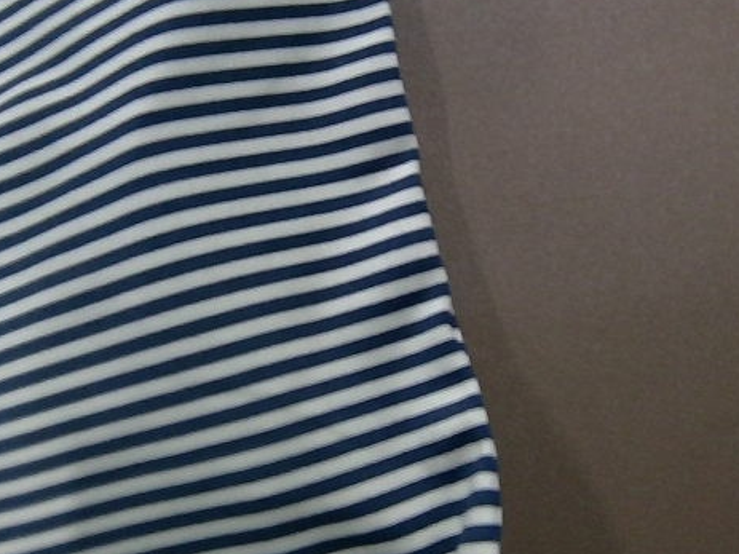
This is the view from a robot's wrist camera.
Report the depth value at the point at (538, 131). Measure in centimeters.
roughly 16.1cm

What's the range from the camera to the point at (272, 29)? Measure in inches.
roughly 6.4in

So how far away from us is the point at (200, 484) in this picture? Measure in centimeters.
roughly 15.2cm

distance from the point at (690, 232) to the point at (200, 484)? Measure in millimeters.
roughly 114mm

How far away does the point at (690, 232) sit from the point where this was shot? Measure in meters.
roughly 0.153m

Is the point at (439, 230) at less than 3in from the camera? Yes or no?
no

